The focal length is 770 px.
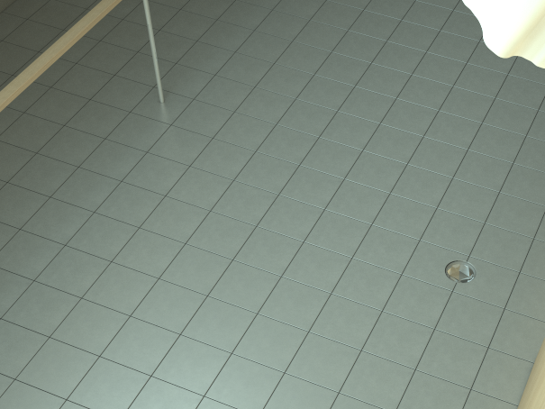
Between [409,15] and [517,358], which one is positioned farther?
[409,15]

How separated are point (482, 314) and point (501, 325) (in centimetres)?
13

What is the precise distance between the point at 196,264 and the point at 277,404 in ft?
3.76

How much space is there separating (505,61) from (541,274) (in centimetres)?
221

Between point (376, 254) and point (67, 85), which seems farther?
point (67, 85)

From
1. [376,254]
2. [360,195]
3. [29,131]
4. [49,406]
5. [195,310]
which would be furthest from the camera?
[29,131]

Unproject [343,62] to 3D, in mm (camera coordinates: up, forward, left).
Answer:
(1002, 6343, -543)

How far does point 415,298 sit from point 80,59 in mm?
3262

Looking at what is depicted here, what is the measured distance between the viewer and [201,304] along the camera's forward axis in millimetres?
4529

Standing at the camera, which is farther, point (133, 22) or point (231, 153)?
point (133, 22)

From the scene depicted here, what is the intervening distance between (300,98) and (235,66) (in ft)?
2.00

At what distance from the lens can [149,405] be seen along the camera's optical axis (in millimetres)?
3987

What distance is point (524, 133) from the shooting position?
5.69 m

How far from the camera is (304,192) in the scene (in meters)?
5.25

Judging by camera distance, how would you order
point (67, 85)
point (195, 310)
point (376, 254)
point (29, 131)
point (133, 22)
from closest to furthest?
point (195, 310) → point (376, 254) → point (29, 131) → point (67, 85) → point (133, 22)

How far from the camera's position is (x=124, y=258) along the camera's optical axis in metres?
4.82

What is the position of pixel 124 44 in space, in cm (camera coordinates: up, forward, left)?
(111, 653, 109)

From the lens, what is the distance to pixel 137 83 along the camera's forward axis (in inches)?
243

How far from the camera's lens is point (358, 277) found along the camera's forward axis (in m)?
4.67

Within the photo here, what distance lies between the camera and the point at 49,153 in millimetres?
5574

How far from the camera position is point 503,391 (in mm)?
4001

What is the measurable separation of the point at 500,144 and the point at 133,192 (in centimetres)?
250

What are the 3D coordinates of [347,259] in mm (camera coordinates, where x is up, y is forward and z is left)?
(-319, 4780, -450)
